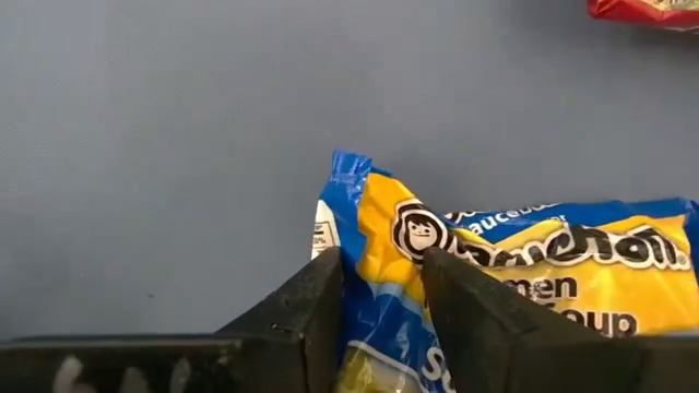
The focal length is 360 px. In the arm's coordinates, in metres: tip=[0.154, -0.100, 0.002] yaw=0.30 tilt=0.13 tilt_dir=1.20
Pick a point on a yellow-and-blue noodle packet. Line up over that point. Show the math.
Yellow-and-blue noodle packet: at (601, 288)
Where the gripper would land: (385, 261)
Offset right in the image ≈ 0.058 m
Offset up in the image ≈ -0.002 m
Image right, in the arm's axes = (cos(yaw), sin(yaw)) = (cos(0.30), sin(0.30)) = (0.955, 0.296)
Image up, in the arm's axes = (-sin(yaw), cos(yaw)) = (-0.296, 0.955)
Move = offset right × image right + offset up × image up = 0.058 × (0.955, 0.296) + (-0.002) × (-0.296, 0.955) = (0.056, 0.015) m
New position = tip + move = (0.154, -0.100) + (0.056, 0.015) = (0.210, -0.085) m
Length of the move = √(0.056² + 0.015²) = 0.058 m
Lined up before the move (within 0.02 m)? 0.058 ≥ 0.02, so no
